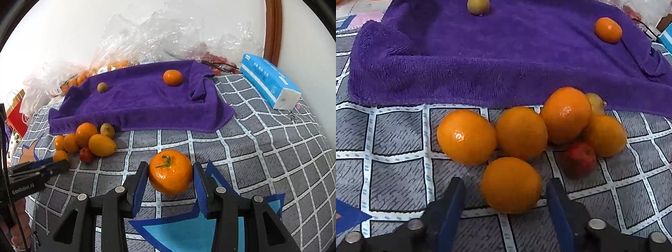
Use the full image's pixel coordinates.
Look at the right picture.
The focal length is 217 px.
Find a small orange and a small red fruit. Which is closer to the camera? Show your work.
Small orange: at (607, 30), depth ~ 25.5 cm
Small red fruit: at (578, 159), depth ~ 13.5 cm
Comparison: 13.5 < 25.5
Closer: small red fruit
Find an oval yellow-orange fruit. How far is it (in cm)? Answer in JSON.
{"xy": [606, 135], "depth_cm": 14.3}
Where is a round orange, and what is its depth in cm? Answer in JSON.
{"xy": [510, 185], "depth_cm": 10.8}
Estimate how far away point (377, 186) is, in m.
0.108
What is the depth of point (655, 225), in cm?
13.0
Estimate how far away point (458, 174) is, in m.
0.127
